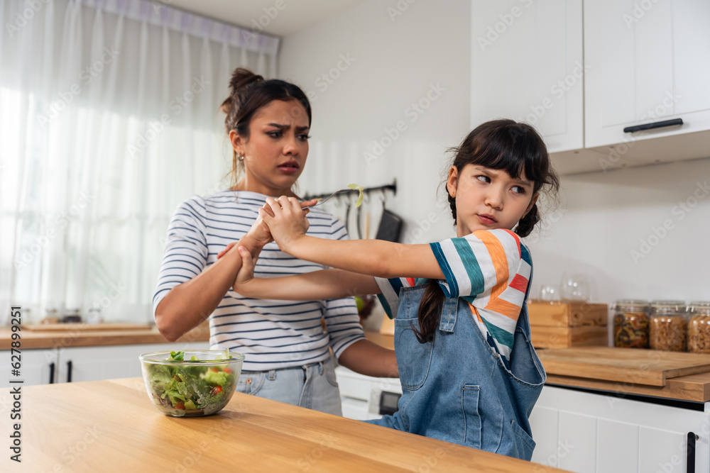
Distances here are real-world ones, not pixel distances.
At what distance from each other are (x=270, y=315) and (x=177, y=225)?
10.0 inches

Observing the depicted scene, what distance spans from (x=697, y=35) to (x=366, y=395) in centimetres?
166

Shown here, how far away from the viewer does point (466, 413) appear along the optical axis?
845 millimetres

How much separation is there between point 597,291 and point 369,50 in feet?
5.85

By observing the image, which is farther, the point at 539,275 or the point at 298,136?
the point at 539,275

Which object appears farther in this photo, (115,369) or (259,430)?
(115,369)

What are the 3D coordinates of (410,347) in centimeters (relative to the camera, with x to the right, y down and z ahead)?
(9, 19, 94)

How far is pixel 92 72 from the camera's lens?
9.78ft

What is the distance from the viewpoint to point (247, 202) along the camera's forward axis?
4.00 feet

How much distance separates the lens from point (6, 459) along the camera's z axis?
0.63 meters

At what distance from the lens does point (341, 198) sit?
315cm

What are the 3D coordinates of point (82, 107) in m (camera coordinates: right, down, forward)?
(-1.42, -0.67, 2.92)

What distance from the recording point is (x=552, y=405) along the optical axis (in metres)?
1.64

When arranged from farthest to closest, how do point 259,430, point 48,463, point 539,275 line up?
point 539,275, point 259,430, point 48,463

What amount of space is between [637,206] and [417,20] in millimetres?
1439

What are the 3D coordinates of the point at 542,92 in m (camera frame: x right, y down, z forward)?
(0.67, -0.51, 2.00)

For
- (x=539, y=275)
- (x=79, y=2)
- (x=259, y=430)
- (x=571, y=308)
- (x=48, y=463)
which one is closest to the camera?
(x=48, y=463)

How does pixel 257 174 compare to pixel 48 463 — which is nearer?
pixel 48 463

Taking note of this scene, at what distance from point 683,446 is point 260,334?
3.50ft

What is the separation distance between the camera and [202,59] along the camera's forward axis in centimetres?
341

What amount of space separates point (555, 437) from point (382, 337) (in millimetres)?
1056

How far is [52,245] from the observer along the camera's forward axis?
2779mm

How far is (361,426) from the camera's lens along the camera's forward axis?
810 mm
